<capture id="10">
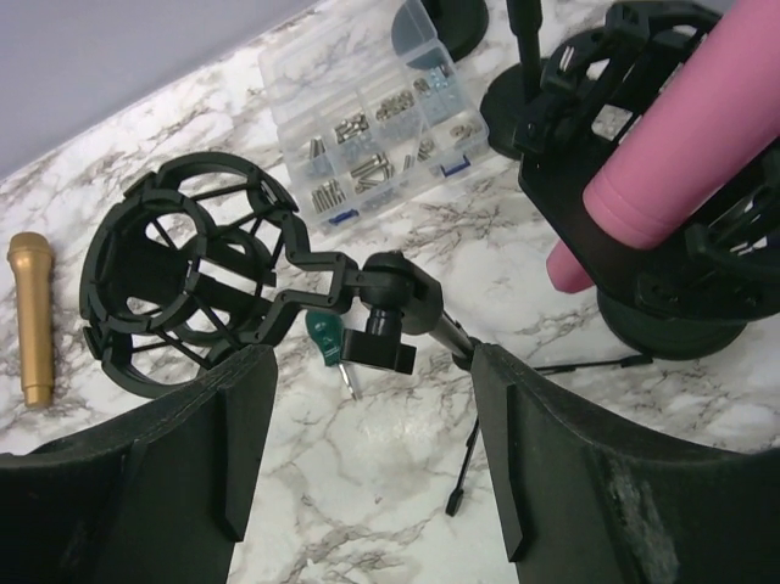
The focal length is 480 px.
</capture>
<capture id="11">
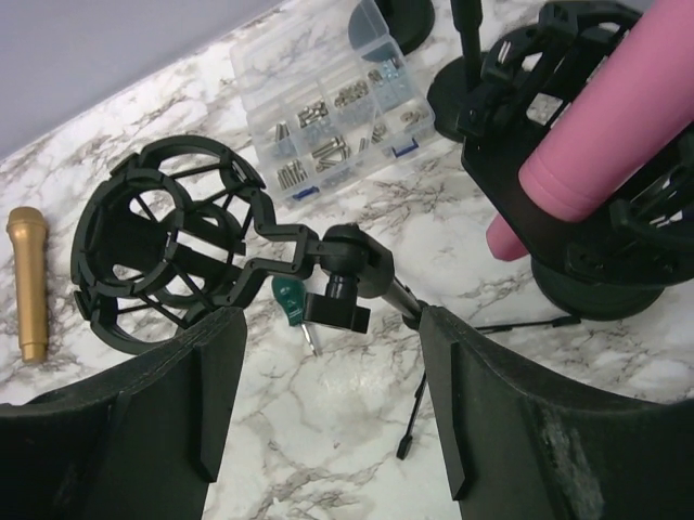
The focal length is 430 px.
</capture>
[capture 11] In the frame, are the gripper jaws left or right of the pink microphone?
left
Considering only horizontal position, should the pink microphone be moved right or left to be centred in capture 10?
left
